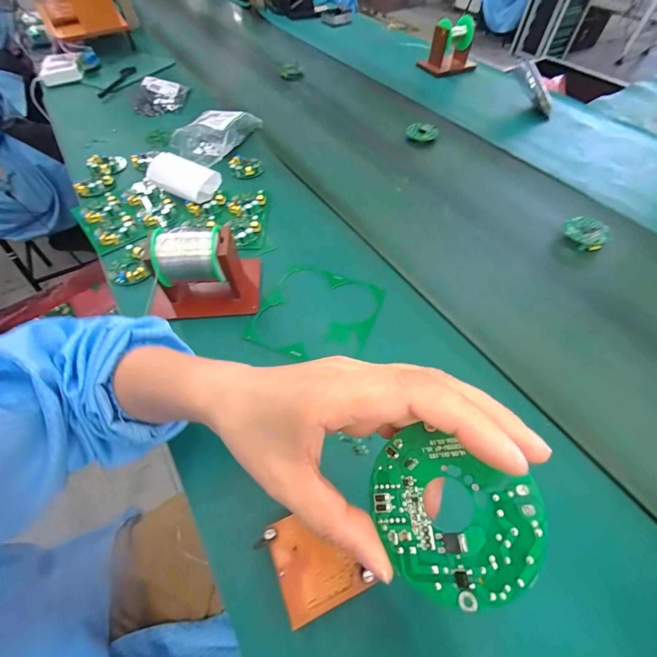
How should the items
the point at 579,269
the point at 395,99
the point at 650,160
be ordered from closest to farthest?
the point at 579,269
the point at 650,160
the point at 395,99

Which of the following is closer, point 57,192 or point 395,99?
point 395,99

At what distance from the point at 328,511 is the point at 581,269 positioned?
1.740 feet

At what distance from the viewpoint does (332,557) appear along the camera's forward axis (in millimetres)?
262

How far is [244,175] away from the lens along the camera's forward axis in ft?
1.91

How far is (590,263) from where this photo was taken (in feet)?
1.57

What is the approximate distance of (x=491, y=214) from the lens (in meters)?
0.54

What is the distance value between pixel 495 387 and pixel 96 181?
70.5 centimetres

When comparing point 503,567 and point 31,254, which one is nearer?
point 503,567

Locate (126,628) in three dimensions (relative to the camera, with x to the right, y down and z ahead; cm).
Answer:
(-21.9, 32.5, 34.4)

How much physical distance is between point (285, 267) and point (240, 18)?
131.7 cm

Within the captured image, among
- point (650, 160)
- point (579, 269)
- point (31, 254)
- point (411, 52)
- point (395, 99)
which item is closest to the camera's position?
point (579, 269)

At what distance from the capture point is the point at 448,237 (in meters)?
0.51

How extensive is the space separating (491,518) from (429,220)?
499mm

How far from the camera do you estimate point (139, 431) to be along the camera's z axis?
0.25m

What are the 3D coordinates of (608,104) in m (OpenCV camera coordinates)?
(0.730, -0.586, 0.827)

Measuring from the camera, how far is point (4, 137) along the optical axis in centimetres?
88.4

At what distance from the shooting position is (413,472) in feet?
0.46

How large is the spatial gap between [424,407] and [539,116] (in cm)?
92.2

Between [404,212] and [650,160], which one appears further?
[650,160]

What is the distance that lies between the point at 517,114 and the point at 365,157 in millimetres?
411

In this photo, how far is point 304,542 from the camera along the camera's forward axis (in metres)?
0.27

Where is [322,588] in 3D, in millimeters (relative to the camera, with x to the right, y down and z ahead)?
(-5, 205, 250)
